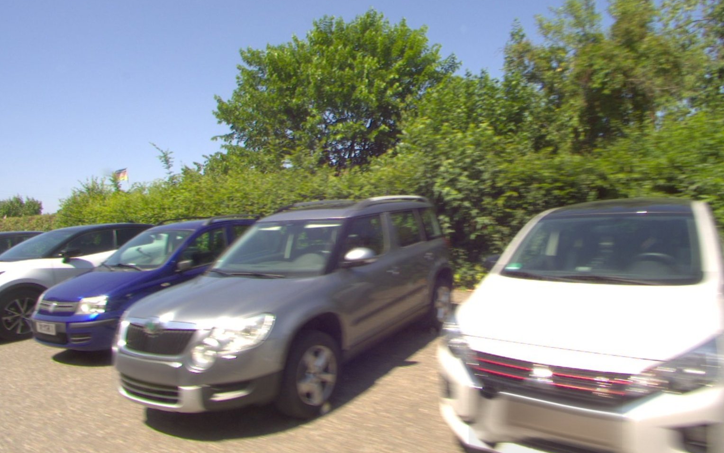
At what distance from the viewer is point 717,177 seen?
5.85 meters

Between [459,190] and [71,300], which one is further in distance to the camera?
[459,190]

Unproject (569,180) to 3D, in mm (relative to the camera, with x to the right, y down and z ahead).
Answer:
(3267, -704, 7133)

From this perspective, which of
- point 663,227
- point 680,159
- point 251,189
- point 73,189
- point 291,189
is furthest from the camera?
point 73,189

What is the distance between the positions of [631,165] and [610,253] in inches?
137

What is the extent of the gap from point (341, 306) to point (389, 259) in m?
0.99

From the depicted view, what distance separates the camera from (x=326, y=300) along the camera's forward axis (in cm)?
374

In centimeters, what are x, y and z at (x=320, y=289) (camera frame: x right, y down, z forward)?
(-33, 49, 374)

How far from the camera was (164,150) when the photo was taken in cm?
1526

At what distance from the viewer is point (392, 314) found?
4861 millimetres

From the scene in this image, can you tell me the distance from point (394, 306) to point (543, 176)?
397 centimetres

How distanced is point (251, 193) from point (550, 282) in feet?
32.0

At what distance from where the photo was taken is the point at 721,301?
2.42 meters

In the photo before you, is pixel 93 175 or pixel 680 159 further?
pixel 93 175

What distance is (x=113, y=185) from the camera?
17759 millimetres

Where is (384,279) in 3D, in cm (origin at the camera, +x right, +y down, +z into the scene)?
(22, 49, 447)

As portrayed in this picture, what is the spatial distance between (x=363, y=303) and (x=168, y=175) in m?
13.7

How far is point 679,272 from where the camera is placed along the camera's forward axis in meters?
3.56

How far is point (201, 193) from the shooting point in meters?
13.4

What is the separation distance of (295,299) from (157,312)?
0.99 m

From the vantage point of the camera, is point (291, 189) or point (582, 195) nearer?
point (582, 195)

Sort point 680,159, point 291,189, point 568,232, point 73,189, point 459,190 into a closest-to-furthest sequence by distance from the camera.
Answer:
point 568,232, point 680,159, point 459,190, point 291,189, point 73,189

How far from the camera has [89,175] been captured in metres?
18.2
